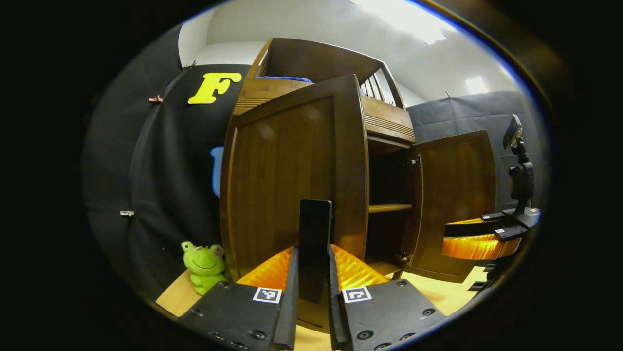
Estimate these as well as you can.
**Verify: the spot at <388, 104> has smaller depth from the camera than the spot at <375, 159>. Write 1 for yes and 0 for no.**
1

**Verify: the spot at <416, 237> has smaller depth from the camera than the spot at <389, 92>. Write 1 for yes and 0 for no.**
1

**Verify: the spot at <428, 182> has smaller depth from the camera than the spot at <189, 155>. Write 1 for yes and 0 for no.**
1

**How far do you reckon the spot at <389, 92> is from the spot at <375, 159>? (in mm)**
1800 millimetres

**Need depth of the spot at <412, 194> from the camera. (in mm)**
424 millimetres

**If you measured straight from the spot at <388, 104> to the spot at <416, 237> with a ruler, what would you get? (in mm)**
507 millimetres

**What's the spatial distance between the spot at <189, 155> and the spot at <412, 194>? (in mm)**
965 millimetres

